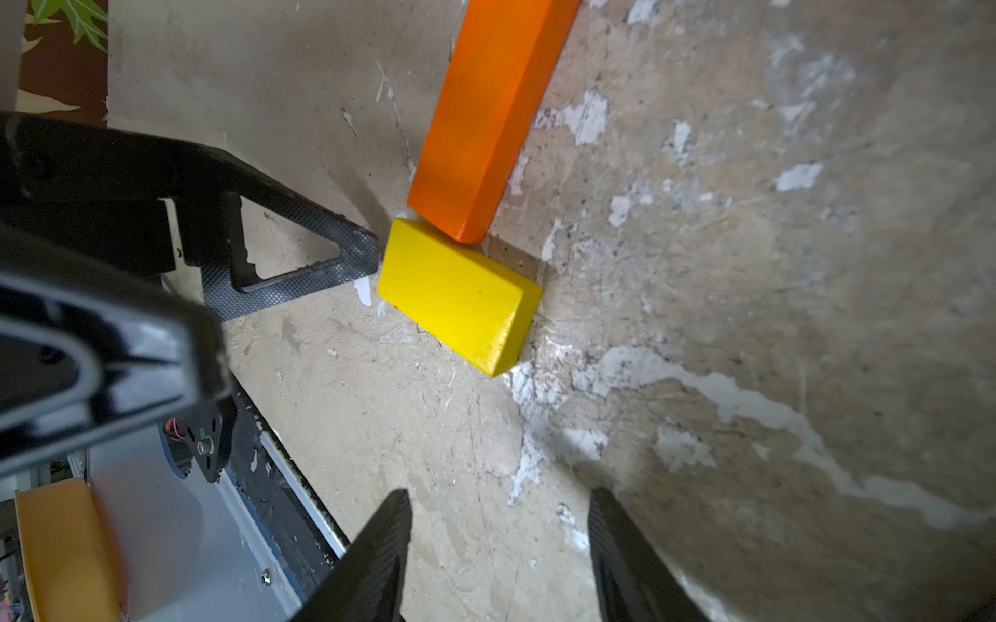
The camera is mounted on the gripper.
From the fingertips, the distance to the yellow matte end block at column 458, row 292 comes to 6.1 centimetres.
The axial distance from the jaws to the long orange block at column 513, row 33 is 5.7 centimetres.
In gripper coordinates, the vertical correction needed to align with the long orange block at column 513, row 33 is 10.9 centimetres up.
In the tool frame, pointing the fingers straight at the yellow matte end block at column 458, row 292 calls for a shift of 1.3 centimetres to the left and 4.1 centimetres up.
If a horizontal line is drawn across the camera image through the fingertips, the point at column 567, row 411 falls above it.
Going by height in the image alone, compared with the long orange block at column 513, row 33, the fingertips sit lower.
